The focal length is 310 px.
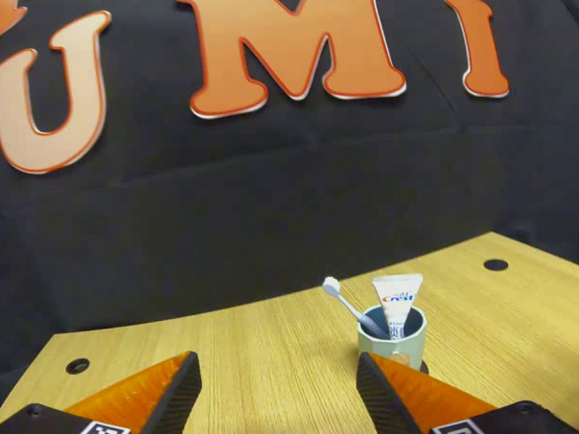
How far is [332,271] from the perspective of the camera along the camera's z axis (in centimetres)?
51.0

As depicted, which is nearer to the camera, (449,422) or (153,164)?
(449,422)

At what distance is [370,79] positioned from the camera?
39.8 cm

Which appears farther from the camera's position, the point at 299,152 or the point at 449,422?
the point at 299,152

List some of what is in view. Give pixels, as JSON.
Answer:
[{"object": "wooden desk", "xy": [271, 379]}]

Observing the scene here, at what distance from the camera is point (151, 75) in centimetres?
34.1

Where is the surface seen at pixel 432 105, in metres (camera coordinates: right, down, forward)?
(0.243, -0.215, 0.449)

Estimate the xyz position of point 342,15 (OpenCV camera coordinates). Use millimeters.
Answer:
(82, -334, 351)

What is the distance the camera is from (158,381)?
0.100 m

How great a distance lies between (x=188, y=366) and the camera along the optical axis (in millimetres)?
117

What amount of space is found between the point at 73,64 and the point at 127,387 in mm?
462

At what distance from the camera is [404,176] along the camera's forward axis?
0.472m

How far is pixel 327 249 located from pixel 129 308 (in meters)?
0.365

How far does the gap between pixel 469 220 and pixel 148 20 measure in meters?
0.675

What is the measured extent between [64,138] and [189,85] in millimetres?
202

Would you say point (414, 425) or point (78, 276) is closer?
point (414, 425)

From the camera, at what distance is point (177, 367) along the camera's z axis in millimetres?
116

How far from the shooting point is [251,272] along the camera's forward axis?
1.582 ft
